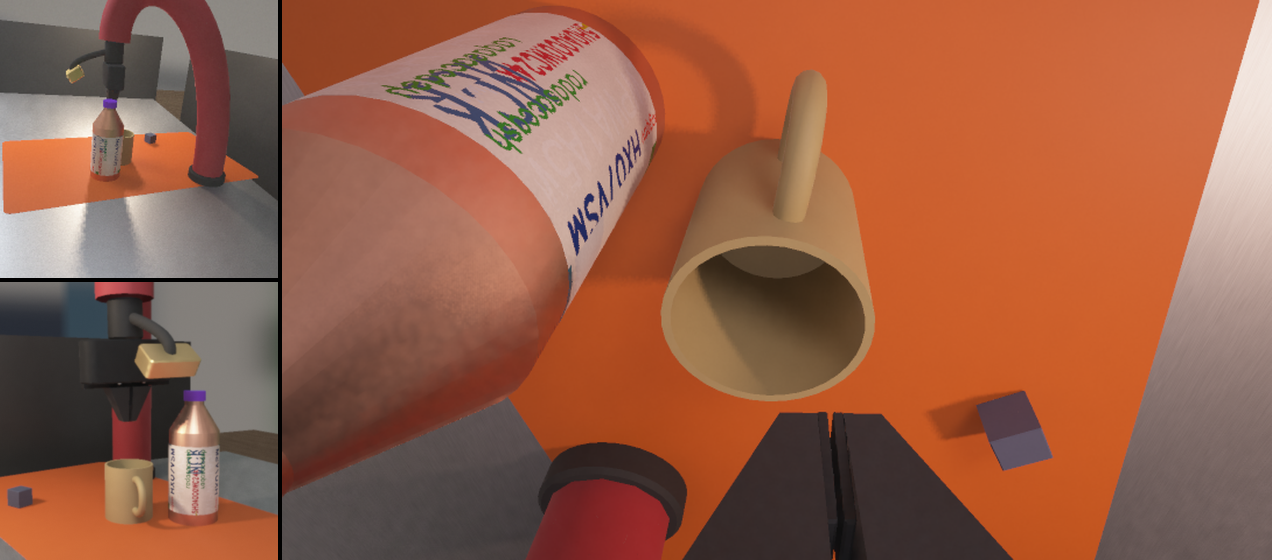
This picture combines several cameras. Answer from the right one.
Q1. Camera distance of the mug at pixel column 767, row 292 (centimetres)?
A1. 23.5

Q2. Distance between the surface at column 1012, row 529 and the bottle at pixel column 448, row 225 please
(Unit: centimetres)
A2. 39.0

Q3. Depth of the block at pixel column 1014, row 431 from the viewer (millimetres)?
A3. 270

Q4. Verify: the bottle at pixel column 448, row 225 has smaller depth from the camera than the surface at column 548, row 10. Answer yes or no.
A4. yes

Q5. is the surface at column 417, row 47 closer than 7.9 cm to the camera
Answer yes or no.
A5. no

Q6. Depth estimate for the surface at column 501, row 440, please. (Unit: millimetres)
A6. 327

